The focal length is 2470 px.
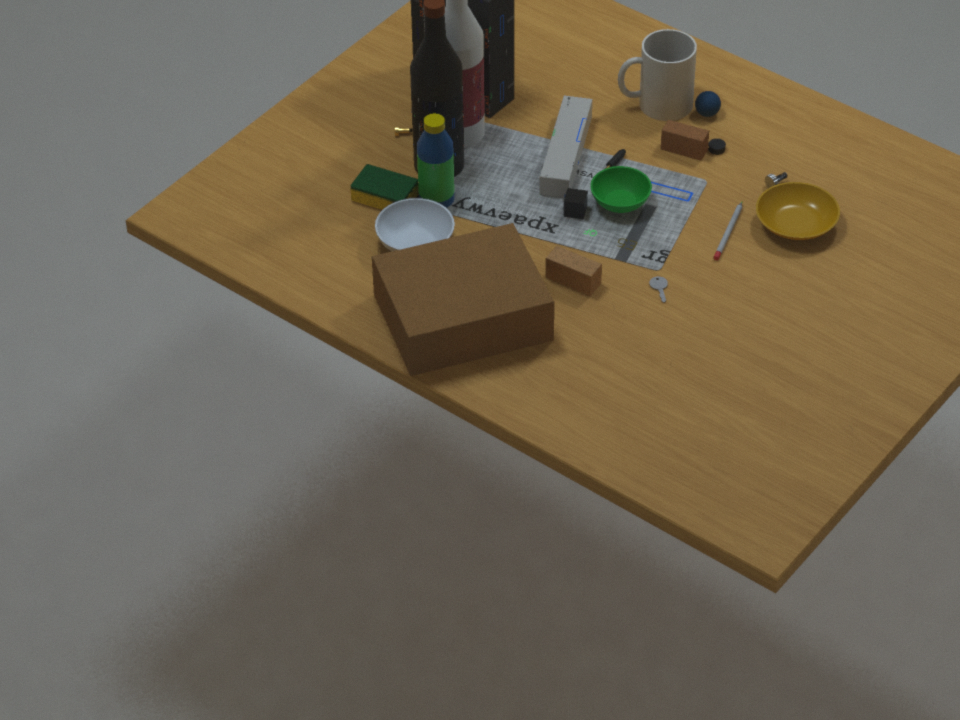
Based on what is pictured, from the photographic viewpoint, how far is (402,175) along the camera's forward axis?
143.93 inches

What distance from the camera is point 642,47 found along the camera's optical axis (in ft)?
12.245

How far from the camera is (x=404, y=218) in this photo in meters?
3.616

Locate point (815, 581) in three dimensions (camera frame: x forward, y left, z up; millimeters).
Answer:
(4315, -586, -387)

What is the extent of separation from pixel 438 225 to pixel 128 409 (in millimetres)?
1219

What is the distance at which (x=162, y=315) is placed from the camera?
480.6cm

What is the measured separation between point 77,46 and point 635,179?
211.3cm

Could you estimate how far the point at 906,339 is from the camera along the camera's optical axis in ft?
11.298

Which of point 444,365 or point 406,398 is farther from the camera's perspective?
point 406,398

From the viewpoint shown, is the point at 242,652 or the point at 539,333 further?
the point at 242,652

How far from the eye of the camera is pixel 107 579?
4338 millimetres

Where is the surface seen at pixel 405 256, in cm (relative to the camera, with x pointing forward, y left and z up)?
(346.4, 10.4, 14.5)

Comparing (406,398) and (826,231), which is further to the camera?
(406,398)

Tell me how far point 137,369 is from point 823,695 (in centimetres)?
145.5

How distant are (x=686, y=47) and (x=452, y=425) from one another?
108.0 cm

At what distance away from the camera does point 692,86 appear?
376.6 cm

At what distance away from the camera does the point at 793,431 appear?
10.900 feet
